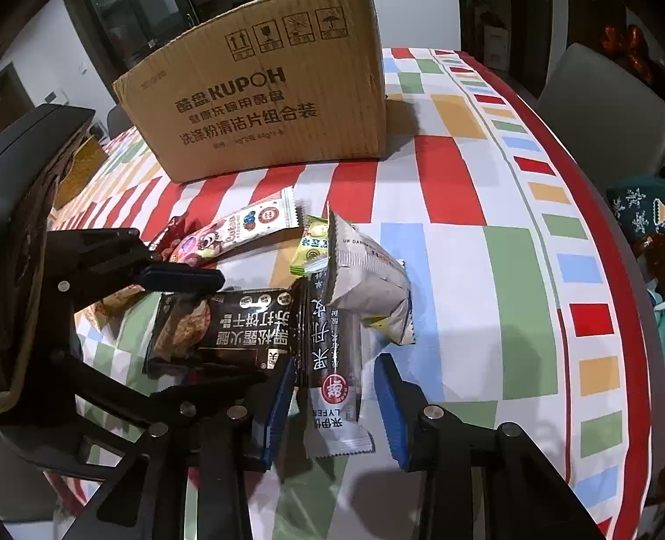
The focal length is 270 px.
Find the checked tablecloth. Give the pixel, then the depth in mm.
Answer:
(519, 302), 128 mm

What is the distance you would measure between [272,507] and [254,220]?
0.176 meters

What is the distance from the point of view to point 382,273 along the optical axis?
0.377ft

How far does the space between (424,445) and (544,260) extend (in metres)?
0.146

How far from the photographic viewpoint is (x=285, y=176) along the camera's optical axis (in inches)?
8.80

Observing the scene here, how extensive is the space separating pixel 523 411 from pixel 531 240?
0.363 ft

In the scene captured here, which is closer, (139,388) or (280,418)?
(280,418)

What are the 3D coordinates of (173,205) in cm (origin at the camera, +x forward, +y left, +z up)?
(24.6, 16.7, 7.0)

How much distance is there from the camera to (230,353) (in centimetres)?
13.3

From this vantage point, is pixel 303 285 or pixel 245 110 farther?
pixel 245 110

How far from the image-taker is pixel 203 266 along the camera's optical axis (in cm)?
18.9

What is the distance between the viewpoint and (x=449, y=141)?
214mm

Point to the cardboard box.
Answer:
[268,104]

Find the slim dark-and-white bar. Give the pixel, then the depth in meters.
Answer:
(335, 372), 0.117 meters

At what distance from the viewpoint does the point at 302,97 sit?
0.167 m

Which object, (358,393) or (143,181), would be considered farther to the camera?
(143,181)

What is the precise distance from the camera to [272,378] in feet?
0.307

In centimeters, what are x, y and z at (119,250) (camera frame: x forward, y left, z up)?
(12.2, 12.4, 1.4)

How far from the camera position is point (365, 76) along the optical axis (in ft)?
0.481

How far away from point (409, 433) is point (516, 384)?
83mm
